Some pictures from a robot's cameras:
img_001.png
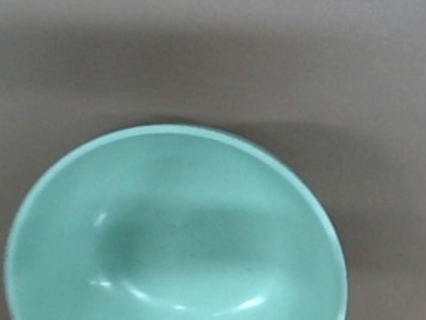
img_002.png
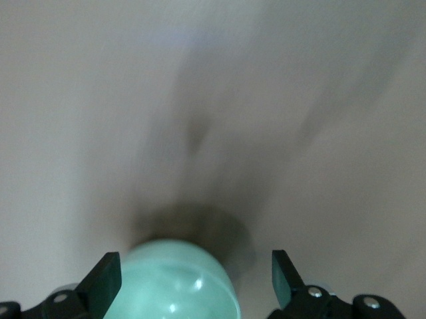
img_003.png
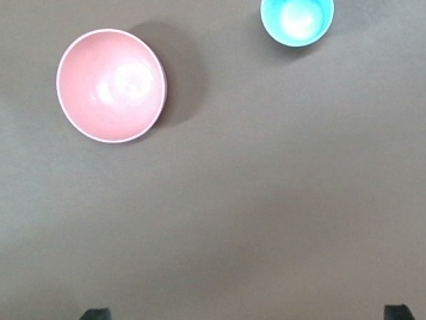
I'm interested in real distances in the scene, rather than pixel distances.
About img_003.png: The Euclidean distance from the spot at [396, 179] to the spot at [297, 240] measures 14.9 cm.
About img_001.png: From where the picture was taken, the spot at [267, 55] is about 26.3 cm away.
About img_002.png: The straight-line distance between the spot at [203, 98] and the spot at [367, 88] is 13.0 cm.
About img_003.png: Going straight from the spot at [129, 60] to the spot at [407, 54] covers 34.0 cm.
